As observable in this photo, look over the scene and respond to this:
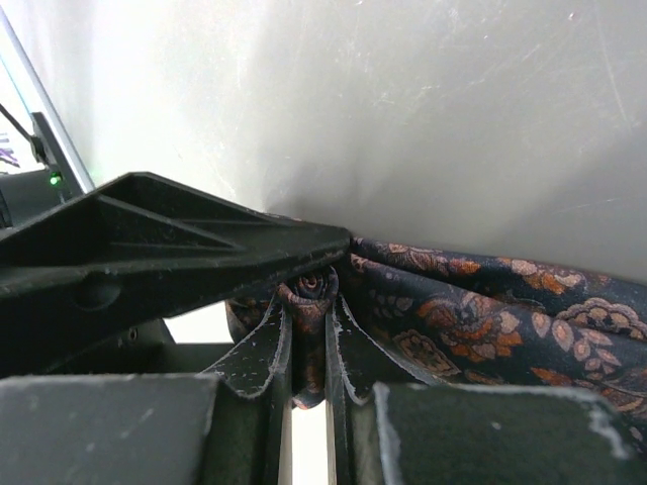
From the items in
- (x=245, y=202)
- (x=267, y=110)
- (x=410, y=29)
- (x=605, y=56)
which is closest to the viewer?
(x=605, y=56)

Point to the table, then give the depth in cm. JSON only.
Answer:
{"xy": [455, 121], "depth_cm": 9.8}

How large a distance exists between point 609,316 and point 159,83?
8.88 inches

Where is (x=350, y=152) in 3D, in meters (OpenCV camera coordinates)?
(0.009, -0.030, 0.128)

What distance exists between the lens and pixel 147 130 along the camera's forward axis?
0.248 meters

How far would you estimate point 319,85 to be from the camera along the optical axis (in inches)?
5.04

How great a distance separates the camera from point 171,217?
0.468 feet

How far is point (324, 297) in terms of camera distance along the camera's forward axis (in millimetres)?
126

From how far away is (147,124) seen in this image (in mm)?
247

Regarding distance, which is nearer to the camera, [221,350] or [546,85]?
[546,85]

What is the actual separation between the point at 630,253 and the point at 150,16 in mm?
226

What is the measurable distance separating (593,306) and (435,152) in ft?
0.170

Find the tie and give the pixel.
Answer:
[475, 323]

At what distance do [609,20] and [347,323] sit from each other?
0.284 feet

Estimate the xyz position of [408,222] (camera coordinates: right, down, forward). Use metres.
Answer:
(0.026, -0.007, 0.119)

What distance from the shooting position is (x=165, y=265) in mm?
101

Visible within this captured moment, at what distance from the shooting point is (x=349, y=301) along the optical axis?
135 mm

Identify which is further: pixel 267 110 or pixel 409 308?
pixel 267 110

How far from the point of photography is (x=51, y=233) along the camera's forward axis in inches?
4.10
